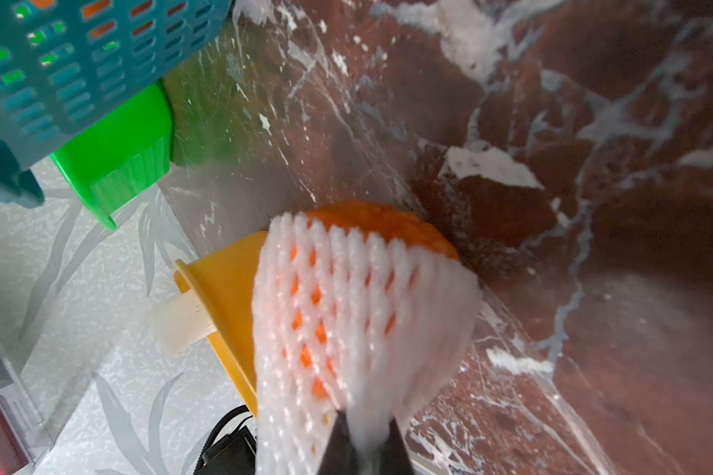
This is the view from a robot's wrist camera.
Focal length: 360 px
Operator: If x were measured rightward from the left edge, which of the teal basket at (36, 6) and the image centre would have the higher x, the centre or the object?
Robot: the centre
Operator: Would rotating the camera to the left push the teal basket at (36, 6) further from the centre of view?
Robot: no
